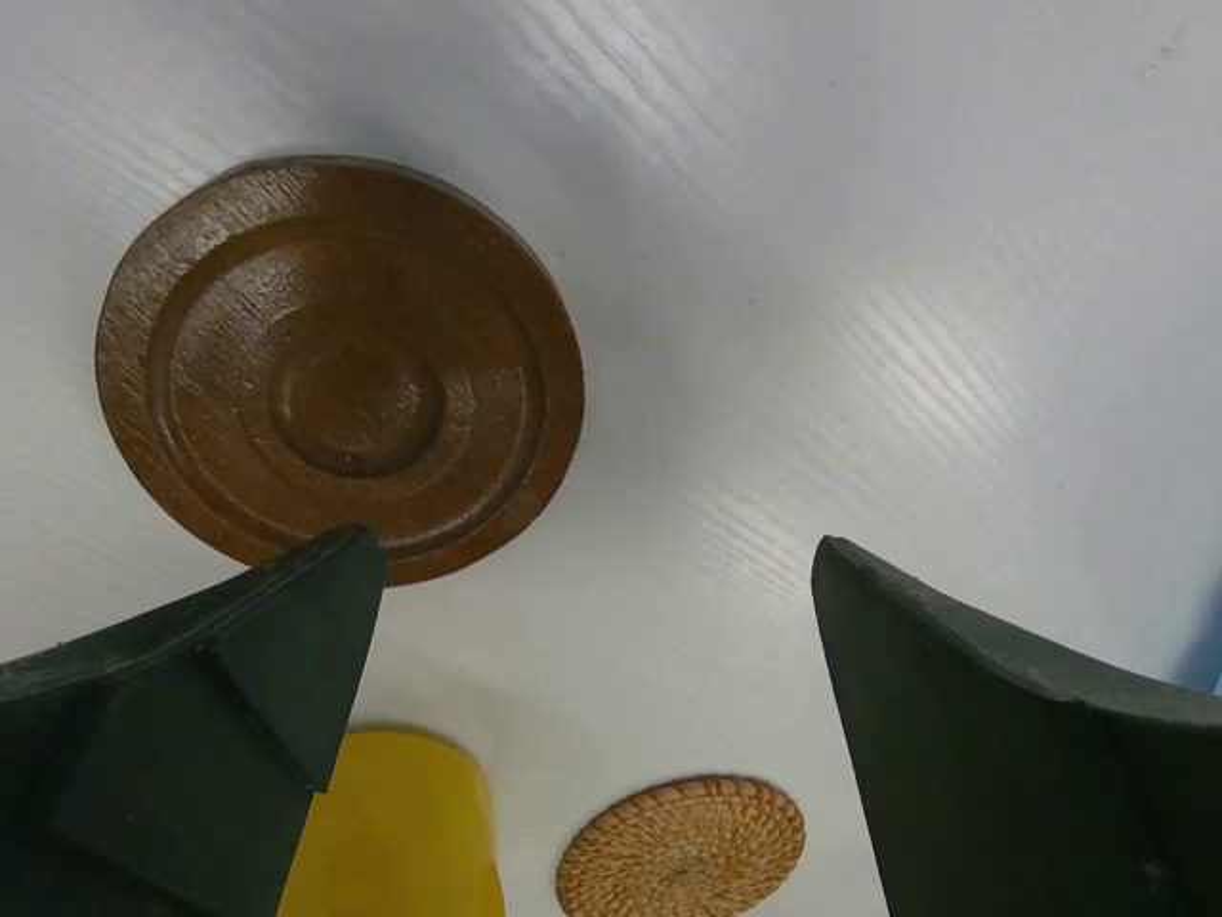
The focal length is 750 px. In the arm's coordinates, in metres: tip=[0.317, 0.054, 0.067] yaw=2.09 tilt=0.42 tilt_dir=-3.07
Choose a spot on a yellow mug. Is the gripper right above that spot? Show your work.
Yellow mug: at (396, 841)
Going straight down, the gripper lands at: (566, 430)
Error right in the picture ~ -0.057 m
Error up in the picture ~ -0.109 m
Picture right, in the arm's axes = (cos(yaw), sin(yaw)) = (cos(2.09), sin(2.09)) = (-0.496, 0.868)
Picture up, in the arm's axes = (-sin(yaw), cos(yaw)) = (-0.868, -0.496)
Move = error right * picture right + error up * picture up = -0.057 * (-0.496, 0.868) + (-0.109) * (-0.868, -0.496) = (0.123, 0.005) m
New position = tip + move = (0.317, 0.054) + (0.123, 0.005) = (0.440, 0.059) m
Distance to move = sqrt(0.123**2 + 0.005**2) = 0.123 m
Lined up (within 0.02 m)? 0.123 >= 0.02, so no
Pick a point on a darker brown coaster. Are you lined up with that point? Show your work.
Darker brown coaster: at (333, 344)
Going straight down, the gripper lands at: (566, 430)
Error right in the picture ~ -0.053 m
Error up in the picture ~ 0.028 m
Picture right, in the arm's axes = (cos(yaw), sin(yaw)) = (cos(2.09), sin(2.09)) = (-0.496, 0.868)
Picture up, in the arm's axes = (-sin(yaw), cos(yaw)) = (-0.868, -0.496)
Move = error right * picture right + error up * picture up = -0.053 * (-0.496, 0.868) + 0.028 * (-0.868, -0.496) = (0.002, -0.060) m
New position = tip + move = (0.317, 0.054) + (0.002, -0.060) = (0.319, -0.006) m
Distance to move = sqrt(0.002**2 + (-0.060)**2) = 0.060 m
Lined up (within 0.02 m)? 0.060 >= 0.02, so no
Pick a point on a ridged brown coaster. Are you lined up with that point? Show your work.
Ridged brown coaster: at (707, 845)
Going straight down, the gripper lands at: (566, 430)
Error right in the picture ~ 0.051 m
Error up in the picture ~ -0.199 m
Picture right, in the arm's axes = (cos(yaw), sin(yaw)) = (cos(2.09), sin(2.09)) = (-0.496, 0.868)
Picture up, in the arm's axes = (-sin(yaw), cos(yaw)) = (-0.868, -0.496)
Move = error right * picture right + error up * picture up = 0.051 * (-0.496, 0.868) + (-0.199) * (-0.868, -0.496) = (0.147, 0.143) m
New position = tip + move = (0.317, 0.054) + (0.147, 0.143) = (0.464, 0.197) m
Distance to move = sqrt(0.147**2 + 0.143**2) = 0.205 m
Lined up (within 0.02 m)? 0.205 >= 0.02, so no
